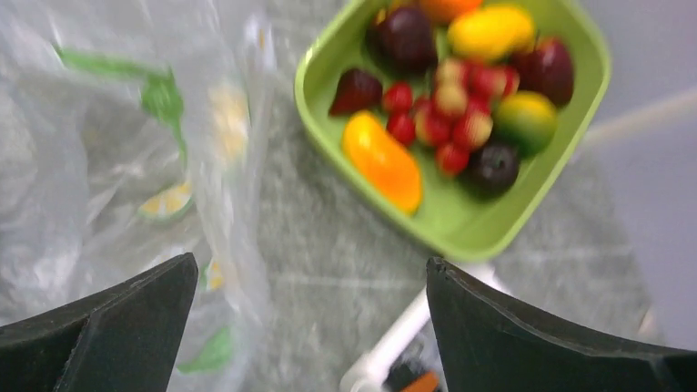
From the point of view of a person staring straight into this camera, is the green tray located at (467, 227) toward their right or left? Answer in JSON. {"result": "left"}
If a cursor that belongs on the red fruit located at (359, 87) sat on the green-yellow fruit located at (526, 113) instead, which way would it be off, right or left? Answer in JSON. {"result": "right"}
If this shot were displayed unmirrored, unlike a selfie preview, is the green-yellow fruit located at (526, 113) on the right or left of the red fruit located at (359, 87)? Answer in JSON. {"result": "right"}
